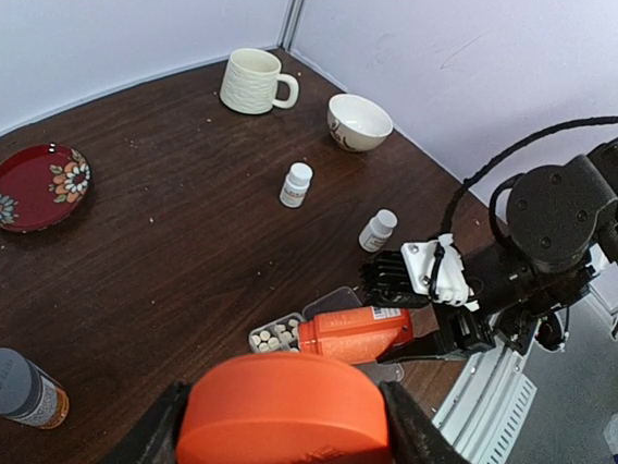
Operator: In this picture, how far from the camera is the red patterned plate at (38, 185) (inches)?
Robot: 16.7 in
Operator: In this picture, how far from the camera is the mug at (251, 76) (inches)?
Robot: 22.4 in
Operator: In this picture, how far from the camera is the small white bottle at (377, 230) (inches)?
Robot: 18.4 in
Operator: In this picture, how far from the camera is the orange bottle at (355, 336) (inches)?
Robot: 11.9 in
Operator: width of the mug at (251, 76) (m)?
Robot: 0.130 m
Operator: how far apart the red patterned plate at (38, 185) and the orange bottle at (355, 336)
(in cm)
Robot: 43.7 cm
